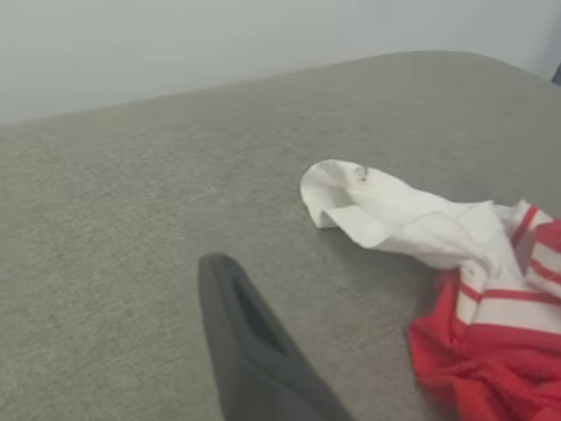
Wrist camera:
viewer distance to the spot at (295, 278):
307 mm
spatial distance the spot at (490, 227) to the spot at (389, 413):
97 mm
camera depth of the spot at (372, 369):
274 mm
